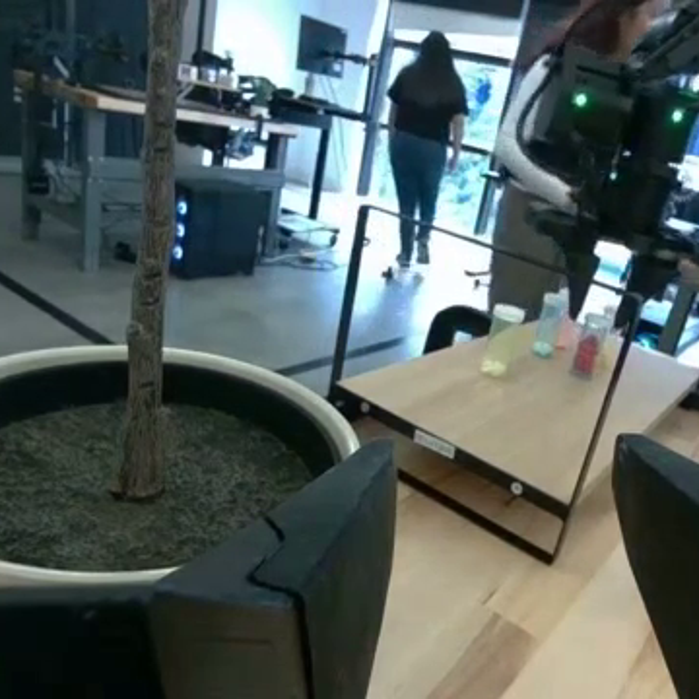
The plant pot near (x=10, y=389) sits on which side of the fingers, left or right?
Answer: left
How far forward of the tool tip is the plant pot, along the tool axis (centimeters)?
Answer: 8.2 cm
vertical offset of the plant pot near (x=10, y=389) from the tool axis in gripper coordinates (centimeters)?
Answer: 2.1 cm down
